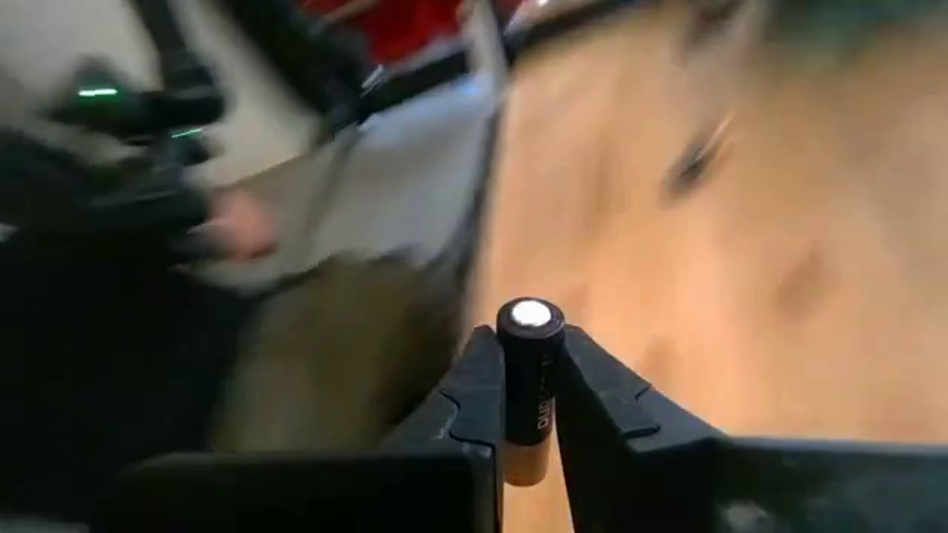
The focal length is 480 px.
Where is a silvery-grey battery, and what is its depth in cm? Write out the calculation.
Pixel: (531, 320)
Edges: (530, 298), (530, 444)
Size in pixels = 444 - 298 = 146 px
True size ≈ 3.2 cm
Distance from the camera = focal length × true size / size in pixels = 480 × 3.2 / 146 = 10.5 cm
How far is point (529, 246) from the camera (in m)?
0.442
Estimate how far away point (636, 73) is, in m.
0.517
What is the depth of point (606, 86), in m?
0.528
